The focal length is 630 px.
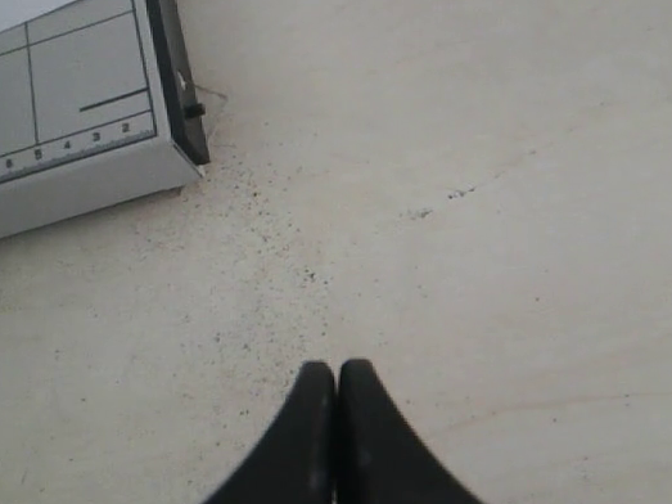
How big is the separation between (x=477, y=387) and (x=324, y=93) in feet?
0.392

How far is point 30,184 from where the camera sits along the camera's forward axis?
0.206 metres

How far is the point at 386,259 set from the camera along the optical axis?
0.215 m

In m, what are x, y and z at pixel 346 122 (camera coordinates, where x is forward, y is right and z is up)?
(0.232, 0.004, 0.048)

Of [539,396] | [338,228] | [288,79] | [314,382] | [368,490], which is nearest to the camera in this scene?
[368,490]

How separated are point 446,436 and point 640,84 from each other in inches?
5.34

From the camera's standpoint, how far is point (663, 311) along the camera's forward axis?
19.5 centimetres

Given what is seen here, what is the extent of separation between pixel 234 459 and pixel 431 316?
7.8 centimetres

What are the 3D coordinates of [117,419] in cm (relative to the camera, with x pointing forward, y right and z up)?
(21.5, -7.3, -5.6)

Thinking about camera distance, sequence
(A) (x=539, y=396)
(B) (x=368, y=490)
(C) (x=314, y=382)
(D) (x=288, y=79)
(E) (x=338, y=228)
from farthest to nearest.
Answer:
(D) (x=288, y=79) → (E) (x=338, y=228) → (A) (x=539, y=396) → (C) (x=314, y=382) → (B) (x=368, y=490)

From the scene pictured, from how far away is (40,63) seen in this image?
0.217m

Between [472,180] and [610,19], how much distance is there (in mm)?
78

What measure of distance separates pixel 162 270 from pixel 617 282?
15.3 centimetres

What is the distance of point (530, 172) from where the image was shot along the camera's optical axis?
0.705ft

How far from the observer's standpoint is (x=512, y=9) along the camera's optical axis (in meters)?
0.234

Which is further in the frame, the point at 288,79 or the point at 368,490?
the point at 288,79

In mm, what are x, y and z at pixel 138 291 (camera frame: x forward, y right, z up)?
(227, -71, -14)

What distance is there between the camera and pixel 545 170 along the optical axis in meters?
0.214

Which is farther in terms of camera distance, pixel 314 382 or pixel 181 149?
pixel 181 149

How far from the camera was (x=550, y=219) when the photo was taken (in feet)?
0.686

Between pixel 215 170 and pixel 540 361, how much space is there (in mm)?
132

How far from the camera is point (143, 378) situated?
21.8 centimetres

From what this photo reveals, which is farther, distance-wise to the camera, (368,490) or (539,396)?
(539,396)
